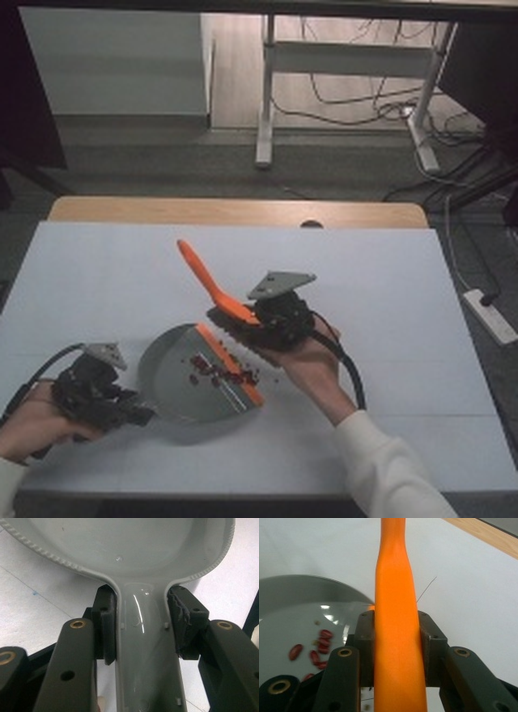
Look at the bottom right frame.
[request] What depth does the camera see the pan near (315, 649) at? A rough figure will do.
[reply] Around 18 cm.
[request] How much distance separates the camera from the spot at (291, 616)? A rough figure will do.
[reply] Looks like 20 cm.
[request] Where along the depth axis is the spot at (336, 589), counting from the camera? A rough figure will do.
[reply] I'd estimate 23 cm.
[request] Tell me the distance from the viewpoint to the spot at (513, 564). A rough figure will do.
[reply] Around 28 cm.
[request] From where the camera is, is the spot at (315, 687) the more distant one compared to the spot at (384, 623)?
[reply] no
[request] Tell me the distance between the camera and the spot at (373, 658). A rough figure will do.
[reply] It's about 8 cm away.
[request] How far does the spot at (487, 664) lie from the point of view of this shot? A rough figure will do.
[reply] 19 cm or so.
